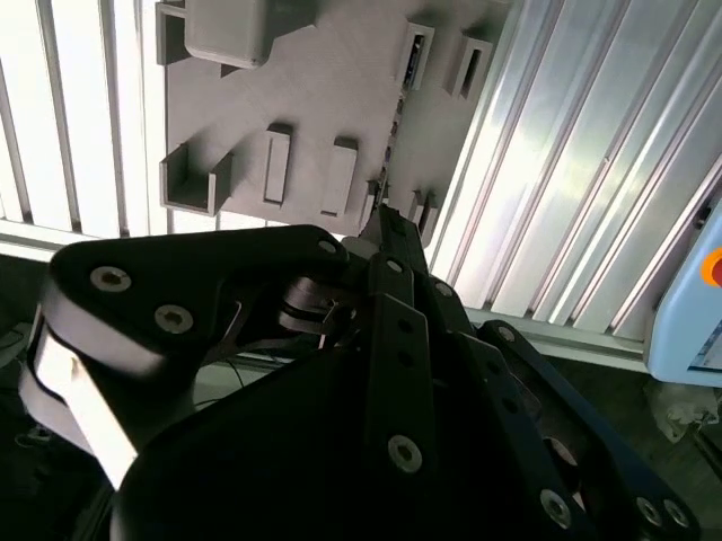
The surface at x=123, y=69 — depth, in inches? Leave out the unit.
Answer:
11.9
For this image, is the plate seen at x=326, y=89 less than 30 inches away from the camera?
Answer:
Yes.
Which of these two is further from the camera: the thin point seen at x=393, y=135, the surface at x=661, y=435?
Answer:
surface at x=661, y=435
